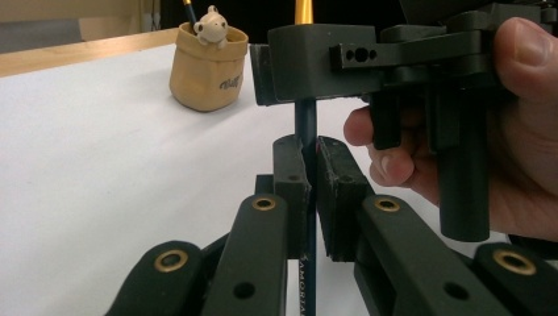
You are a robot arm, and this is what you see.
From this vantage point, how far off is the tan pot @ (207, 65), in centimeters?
About 29.0 cm from the camera.
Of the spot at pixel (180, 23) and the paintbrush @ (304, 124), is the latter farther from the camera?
no
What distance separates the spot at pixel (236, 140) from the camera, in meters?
It's 0.294 m away.
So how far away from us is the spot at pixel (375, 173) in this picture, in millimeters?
170 mm from the camera.
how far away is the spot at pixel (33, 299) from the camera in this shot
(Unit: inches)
The spot at pixel (33, 299) sits about 5.8 in away.
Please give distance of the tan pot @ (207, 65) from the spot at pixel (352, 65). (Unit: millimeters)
Looks like 225 mm.
